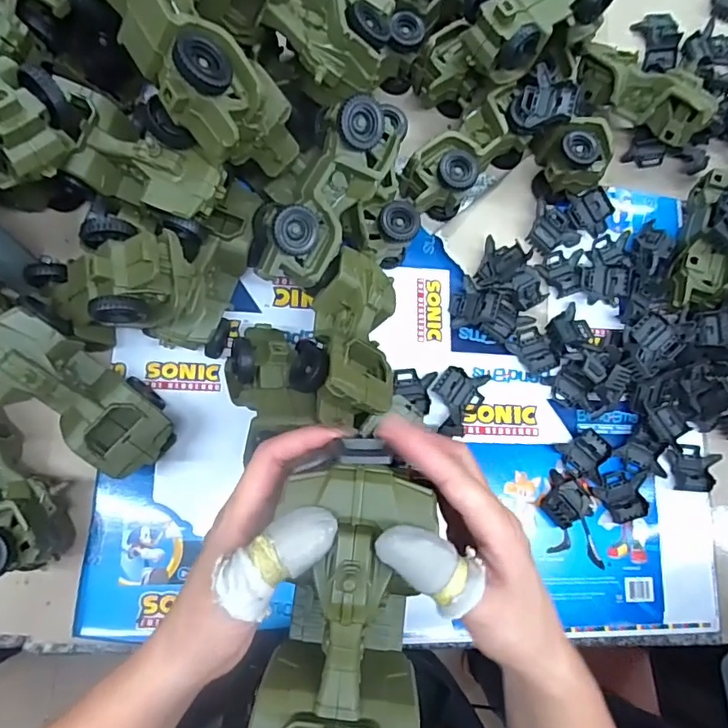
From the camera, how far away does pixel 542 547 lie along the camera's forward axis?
0.569 m

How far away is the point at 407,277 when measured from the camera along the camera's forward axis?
62.3 centimetres

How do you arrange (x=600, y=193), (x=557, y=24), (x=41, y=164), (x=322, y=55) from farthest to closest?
(x=600, y=193) → (x=557, y=24) → (x=322, y=55) → (x=41, y=164)

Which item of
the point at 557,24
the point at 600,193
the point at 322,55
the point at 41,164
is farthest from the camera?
the point at 600,193

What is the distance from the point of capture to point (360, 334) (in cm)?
51.1

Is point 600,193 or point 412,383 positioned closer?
point 412,383

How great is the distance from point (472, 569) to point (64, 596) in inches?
18.14

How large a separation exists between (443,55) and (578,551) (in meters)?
0.586

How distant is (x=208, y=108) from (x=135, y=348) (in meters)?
0.259

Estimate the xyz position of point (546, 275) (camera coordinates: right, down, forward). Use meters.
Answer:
(0.223, -0.106, 0.636)

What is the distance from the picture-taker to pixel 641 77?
0.638 metres

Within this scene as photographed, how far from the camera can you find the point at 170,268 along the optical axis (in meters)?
0.457

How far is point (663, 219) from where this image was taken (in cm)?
68.7

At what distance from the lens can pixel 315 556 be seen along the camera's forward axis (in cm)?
21.9

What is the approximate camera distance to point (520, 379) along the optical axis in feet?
2.009

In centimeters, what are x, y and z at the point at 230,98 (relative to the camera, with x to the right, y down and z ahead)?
(-10.7, -21.2, 43.6)

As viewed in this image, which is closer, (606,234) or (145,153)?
(145,153)

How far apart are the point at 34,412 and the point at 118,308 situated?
185 mm

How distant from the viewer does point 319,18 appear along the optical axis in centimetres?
51.1

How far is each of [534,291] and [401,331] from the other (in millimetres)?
166

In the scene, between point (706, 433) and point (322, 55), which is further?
point (706, 433)

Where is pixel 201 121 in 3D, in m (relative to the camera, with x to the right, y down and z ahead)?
(-0.132, -0.195, 0.438)

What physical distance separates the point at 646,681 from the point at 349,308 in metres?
0.789
